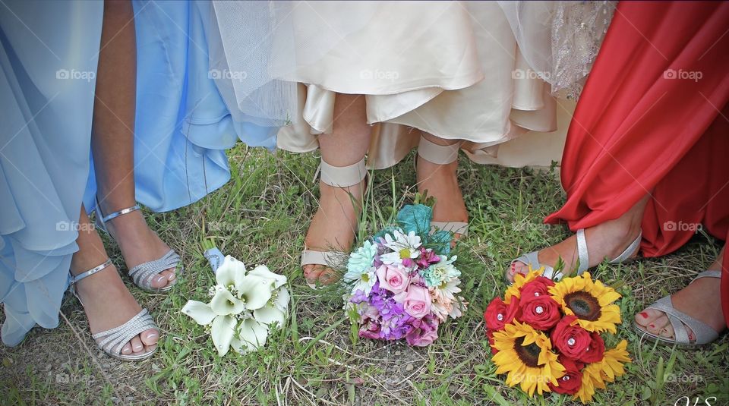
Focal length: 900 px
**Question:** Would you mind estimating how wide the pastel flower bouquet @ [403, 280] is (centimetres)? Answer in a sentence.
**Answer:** The breadth of the pastel flower bouquet @ [403, 280] is about 20cm.

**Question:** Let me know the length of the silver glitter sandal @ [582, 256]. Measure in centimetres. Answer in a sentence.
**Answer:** The object referred to as the silver glitter sandal @ [582, 256] is roughly 24cm long.

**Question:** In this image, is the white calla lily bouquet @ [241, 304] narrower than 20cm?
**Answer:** Yep

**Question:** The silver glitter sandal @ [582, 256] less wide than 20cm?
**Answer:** Yep

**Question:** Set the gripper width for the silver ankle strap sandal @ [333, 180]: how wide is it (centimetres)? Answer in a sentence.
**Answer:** In reality, the silver ankle strap sandal @ [333, 180] is 8cm wide.

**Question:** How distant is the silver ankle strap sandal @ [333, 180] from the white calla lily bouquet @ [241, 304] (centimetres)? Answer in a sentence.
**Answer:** As the crow flies, the white calla lily bouquet @ [241, 304] to the silver ankle strap sandal @ [333, 180] is 29cm.

